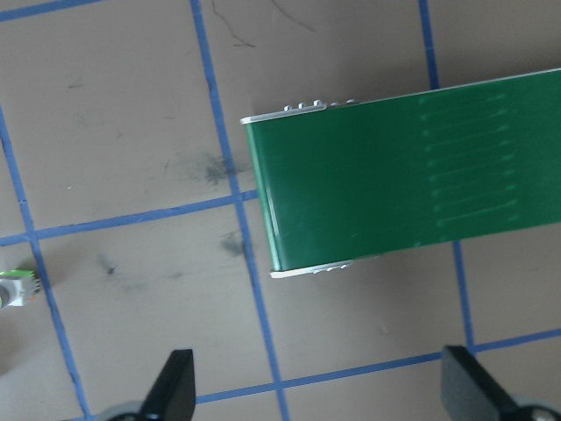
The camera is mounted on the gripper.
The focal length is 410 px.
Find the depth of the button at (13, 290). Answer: 43.9 centimeters
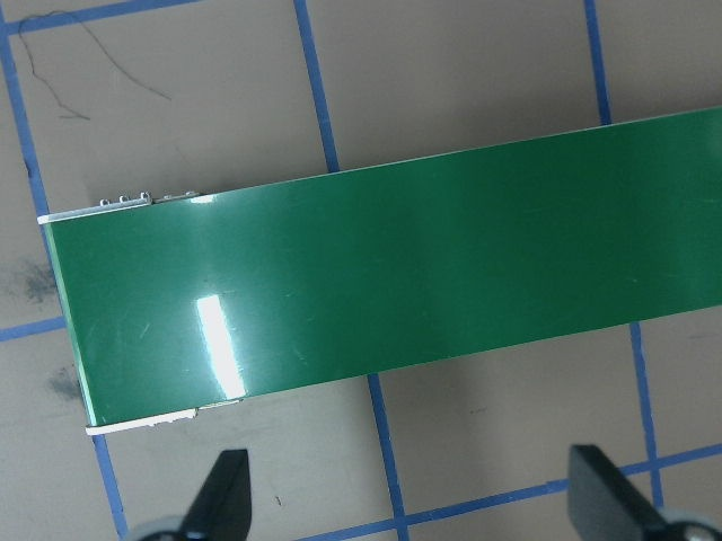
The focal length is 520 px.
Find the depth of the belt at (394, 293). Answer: 38.5 centimeters
